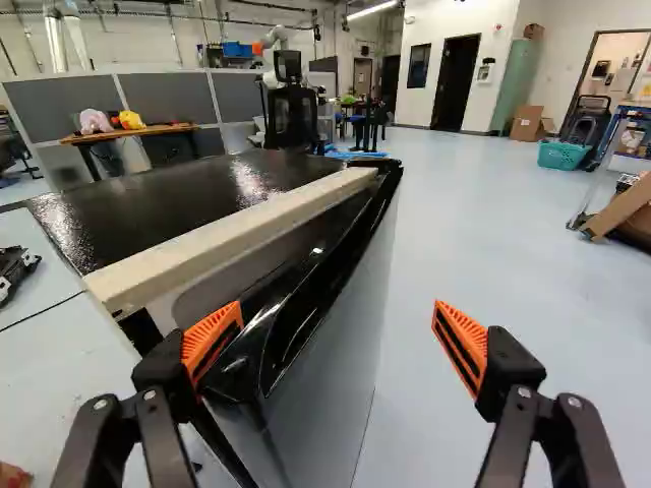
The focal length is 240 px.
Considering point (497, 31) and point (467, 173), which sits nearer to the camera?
point (467, 173)

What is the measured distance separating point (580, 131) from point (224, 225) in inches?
206.02

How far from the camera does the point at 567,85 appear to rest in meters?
5.15

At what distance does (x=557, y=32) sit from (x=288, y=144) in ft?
23.23

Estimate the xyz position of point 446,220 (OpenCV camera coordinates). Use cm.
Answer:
(94.3, -28.1, 208.3)

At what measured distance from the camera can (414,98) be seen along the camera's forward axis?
7.04 meters

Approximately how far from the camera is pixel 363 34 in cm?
769.3

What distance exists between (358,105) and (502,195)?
13.420 feet

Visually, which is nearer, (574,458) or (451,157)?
(574,458)

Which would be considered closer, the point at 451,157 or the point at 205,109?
the point at 205,109

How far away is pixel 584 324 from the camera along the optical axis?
1135mm

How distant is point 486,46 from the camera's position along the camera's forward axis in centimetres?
534.2

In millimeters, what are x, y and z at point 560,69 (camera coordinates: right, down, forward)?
(4924, -4012, 5134)

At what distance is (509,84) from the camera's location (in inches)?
212.23

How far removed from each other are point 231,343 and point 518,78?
769.4cm

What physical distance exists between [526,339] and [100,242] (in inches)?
56.08

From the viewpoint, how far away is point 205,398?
13.4 centimetres

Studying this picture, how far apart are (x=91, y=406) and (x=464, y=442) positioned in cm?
95.9

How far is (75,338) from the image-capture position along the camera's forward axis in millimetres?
1093

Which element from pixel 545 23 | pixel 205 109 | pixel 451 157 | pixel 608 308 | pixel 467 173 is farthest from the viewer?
pixel 545 23

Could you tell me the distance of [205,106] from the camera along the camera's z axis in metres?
2.70

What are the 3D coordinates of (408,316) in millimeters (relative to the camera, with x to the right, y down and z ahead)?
(349, 307, 1169)

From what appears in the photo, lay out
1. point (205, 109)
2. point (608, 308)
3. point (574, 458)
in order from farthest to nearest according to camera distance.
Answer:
point (205, 109), point (608, 308), point (574, 458)
